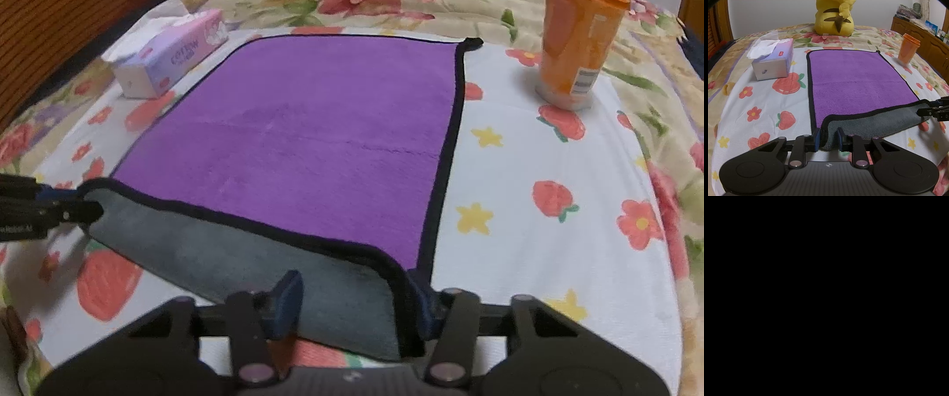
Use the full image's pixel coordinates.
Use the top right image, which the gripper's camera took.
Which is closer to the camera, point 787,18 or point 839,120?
point 839,120

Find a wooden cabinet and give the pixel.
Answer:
(921, 39)

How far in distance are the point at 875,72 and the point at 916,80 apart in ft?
0.65

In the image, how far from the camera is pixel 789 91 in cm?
22.9

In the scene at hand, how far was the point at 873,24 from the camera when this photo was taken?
1.35m

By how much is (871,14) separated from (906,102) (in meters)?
1.75

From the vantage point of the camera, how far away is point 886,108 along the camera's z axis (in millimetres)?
209

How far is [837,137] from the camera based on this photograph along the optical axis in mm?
151

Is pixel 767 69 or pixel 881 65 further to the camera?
pixel 881 65

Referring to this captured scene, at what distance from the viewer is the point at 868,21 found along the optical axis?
1320mm

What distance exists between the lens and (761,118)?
179mm

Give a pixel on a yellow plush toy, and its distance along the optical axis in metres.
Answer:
(834, 16), 0.460 metres

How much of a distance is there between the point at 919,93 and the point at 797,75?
1.212 feet

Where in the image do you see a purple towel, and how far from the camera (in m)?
(855,81), 0.261 m

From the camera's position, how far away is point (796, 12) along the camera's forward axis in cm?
106.1

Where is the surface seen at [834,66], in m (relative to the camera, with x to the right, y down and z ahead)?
(0.012, -0.104, 0.297)

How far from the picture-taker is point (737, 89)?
0.22 metres

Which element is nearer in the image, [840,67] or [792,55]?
[840,67]

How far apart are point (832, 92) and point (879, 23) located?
1892 mm

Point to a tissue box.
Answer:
(774, 60)

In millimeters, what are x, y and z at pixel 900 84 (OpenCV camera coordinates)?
(211, -61, 282)
